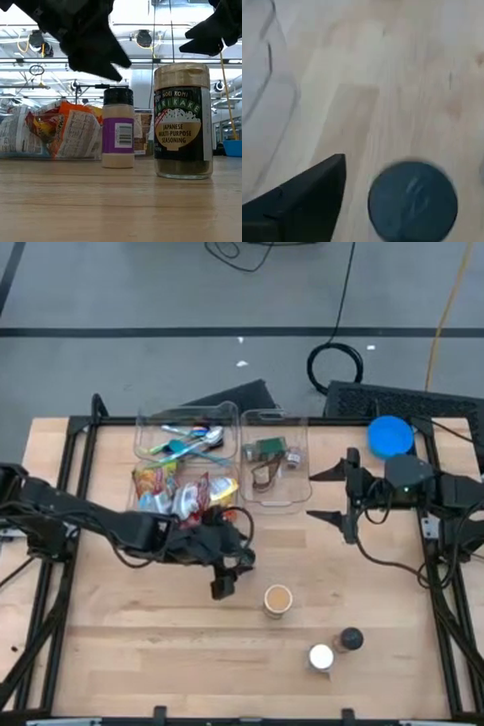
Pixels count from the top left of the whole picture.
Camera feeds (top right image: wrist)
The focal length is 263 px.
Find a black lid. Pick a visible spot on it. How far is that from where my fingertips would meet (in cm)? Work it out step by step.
Where the fingertips would meet: pixel (419, 161), depth ≈ 11.0 cm
Black lid: pixel (413, 204), depth ≈ 12.8 cm
Forward = object depth − fingertip depth = 12.8 − 11.0 = 1.8 cm
Right of the fingertips ≈ -0.1 cm
Down from the fingertips ≈ 2.4 cm
Distance = √(forward² + right² + down²) = √(1.8² + (-0.1)² + 2.4²) = 3.0 cm
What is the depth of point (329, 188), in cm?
8.7
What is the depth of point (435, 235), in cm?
12.0
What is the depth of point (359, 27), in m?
0.359
